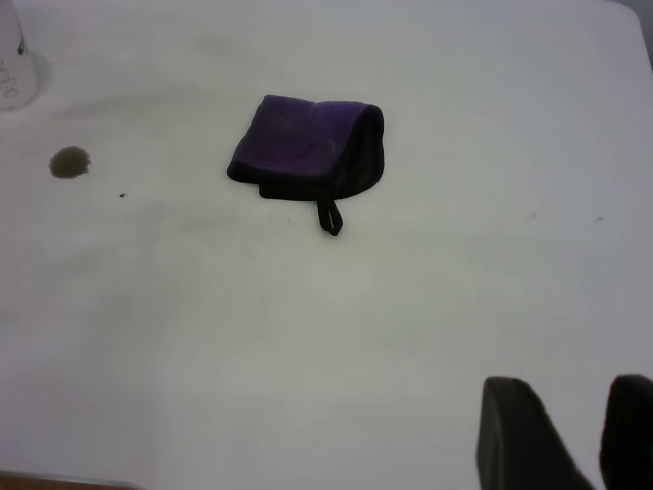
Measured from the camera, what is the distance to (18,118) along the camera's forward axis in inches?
24.00

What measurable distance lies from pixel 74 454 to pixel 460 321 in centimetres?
30.8

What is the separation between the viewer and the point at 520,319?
0.504m

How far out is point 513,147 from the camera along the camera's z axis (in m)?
0.591

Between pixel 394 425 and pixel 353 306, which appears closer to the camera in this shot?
pixel 394 425

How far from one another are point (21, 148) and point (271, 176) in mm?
240

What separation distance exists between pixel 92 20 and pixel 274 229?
33.6 cm

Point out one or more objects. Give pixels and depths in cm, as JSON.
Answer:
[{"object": "rag", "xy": [306, 148], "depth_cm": 58.0}]

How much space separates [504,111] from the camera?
2.010 ft

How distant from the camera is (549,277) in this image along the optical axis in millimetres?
522

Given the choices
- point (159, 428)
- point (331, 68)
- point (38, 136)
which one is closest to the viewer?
point (159, 428)

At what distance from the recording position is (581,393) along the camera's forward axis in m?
0.472

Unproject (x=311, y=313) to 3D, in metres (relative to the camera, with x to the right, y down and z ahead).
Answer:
(-0.008, 0.052, 0.507)

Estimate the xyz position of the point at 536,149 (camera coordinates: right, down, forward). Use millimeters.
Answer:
(203, -95, 589)

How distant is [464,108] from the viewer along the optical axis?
2.020 feet

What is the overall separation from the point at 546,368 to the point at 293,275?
21.4 centimetres

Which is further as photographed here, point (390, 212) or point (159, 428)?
point (390, 212)

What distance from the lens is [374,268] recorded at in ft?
1.732
